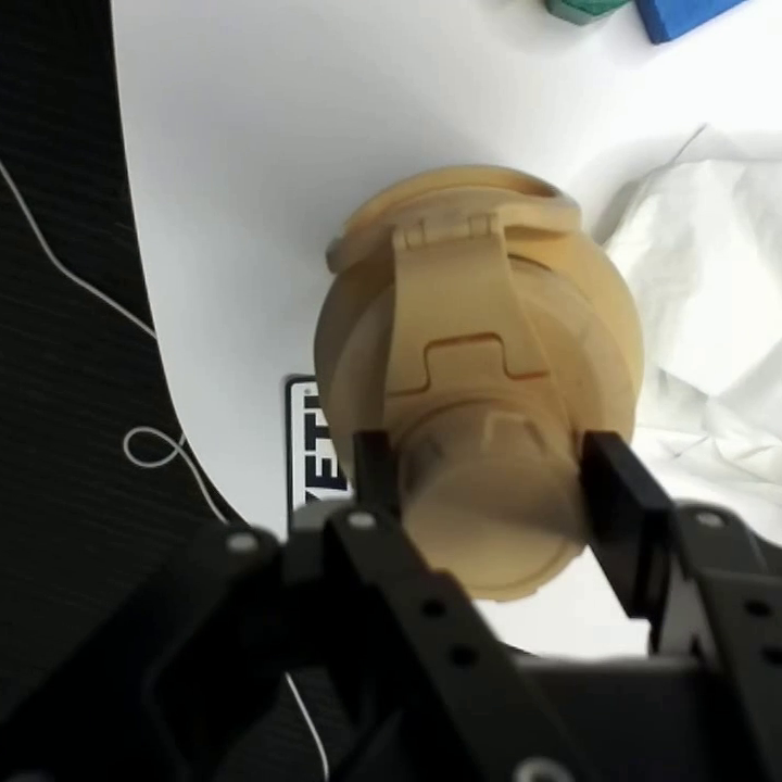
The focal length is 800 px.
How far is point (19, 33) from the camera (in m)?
1.12
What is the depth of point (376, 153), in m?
0.39
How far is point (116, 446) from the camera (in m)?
1.34
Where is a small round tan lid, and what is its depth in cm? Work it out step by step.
Location: (489, 533)
Endpoints: (430, 420), (552, 577)
Span in pixels = sqrt((552 - 430)**2 + (577 - 420)**2) = 199 px
Physical span ~ 4.1 cm
Distance = focal length * physical span / span in pixels = 800 * 4.1 / 199 = 16.5 cm
